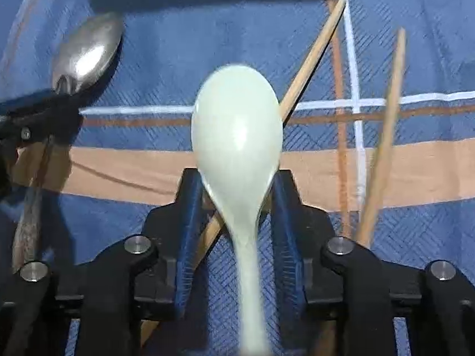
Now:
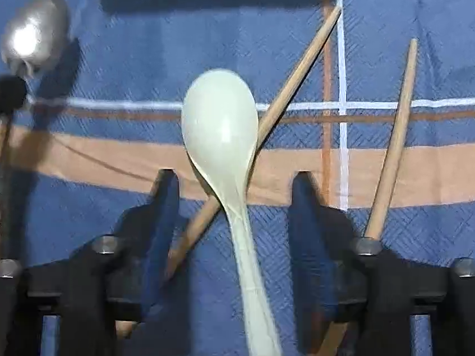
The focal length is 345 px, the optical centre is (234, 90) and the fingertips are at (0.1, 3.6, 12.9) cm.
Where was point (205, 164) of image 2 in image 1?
[217, 170]
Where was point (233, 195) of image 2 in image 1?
[248, 200]
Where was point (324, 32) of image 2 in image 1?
[330, 27]
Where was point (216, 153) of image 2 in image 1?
[230, 159]
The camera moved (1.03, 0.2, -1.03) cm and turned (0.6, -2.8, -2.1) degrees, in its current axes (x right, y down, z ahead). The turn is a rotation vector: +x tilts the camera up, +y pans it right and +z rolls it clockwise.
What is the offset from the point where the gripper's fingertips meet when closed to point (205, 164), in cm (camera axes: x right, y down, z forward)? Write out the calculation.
Same point in image 1: (217, 170)
Lens distortion: small
Without the rotation = (217, 170) rotated by (-0.6, 2.8, 2.1) degrees = (231, 173)
Disparity in x = 231 - 205 = 26 px
Pixels from centre = 231 - 234 = -3 px
Depth = (focal length * move right - pixels from centre * move ahead) / disparity = (345 * 1.03 - (-3) * (-1.03)) / 26 = (355.35 - 3.09) / 26 = 352.26 / 26 = 13.5 cm
Right of the camera = (x - centre x) * depth / focal length = (205 - 234) * 13.5 / 345 = -1.1 cm
Down from the camera = (y - centre y) * depth / focal length = (164 - 90) * 13.5 / 345 = 2.9 cm
From the fingertips = (right, down, depth) - fingertips = (-1.1, 2.9, 13.5) - (0.1, 3.6, 12.9) = (-1.2, -0.7, 0.6) cm
Would the fingertips close on that exact spot? maybe
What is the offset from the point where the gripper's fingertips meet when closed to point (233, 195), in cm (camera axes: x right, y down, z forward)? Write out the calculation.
Same point in image 1: (248, 200)
Lens distortion: small
Without the rotation = (248, 200) rotated by (-0.6, 2.8, 2.1) degrees = (261, 205)
Disparity in x = 261 - 233 = 28 px
Pixels from centre = 261 - 234 = 27 px
Depth = (focal length * move right - pixels from centre * move ahead) / disparity = (345 * 1.03 - 27 * (-1.03)) / 28 = (355.35 - (-27.81)) / 28 = 383.16 / 28 = 13.7 cm
Right of the camera = (x - centre x) * depth / focal length = (233 - 234) * 13.7 / 345 = 0.0 cm
Down from the camera = (y - centre y) * depth / focal length = (195 - 90) * 13.7 / 345 = 4.2 cm
From the fingertips = (right, down, depth) - fingertips = (0.0, 4.2, 13.7) - (0.1, 3.6, 12.9) = (-0.1, 0.6, 0.8) cm
Would the fingertips close on that exact spot? maybe
